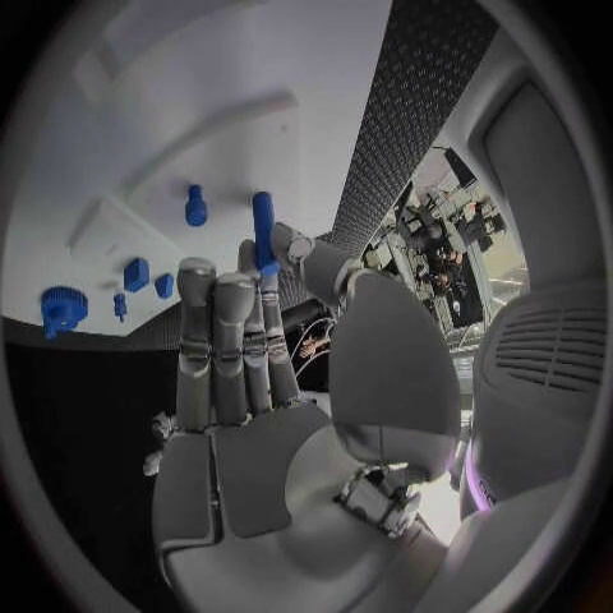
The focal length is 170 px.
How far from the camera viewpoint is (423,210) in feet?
5.420

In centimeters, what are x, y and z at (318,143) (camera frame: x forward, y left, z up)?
(10.3, -1.1, 9.3)

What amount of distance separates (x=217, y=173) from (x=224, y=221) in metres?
0.045

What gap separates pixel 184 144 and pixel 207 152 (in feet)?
0.047

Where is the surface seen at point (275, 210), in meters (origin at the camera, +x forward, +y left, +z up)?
(0.150, 0.026, 0.070)

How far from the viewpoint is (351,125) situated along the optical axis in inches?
3.76

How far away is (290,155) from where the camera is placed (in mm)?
104

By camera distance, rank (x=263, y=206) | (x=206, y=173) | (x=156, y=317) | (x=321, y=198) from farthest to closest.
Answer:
(x=156, y=317) → (x=321, y=198) → (x=263, y=206) → (x=206, y=173)

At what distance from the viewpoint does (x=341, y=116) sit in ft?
0.287

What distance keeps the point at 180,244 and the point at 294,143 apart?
0.116m

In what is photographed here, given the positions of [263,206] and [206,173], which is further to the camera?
[263,206]

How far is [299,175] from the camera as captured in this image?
0.407 feet

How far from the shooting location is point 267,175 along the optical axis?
11.2 cm

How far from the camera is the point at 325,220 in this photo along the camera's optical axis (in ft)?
0.666

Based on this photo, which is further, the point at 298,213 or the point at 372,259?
the point at 372,259

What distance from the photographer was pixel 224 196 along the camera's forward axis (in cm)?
10.9

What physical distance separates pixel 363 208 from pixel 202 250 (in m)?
0.205
